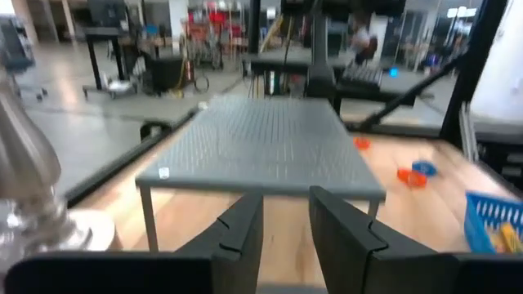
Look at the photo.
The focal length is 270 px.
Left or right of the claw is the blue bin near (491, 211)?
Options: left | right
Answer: right
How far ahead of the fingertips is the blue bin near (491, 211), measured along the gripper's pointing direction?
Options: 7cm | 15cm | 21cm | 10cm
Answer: 21cm
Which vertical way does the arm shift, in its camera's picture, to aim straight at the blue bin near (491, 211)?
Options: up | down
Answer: down
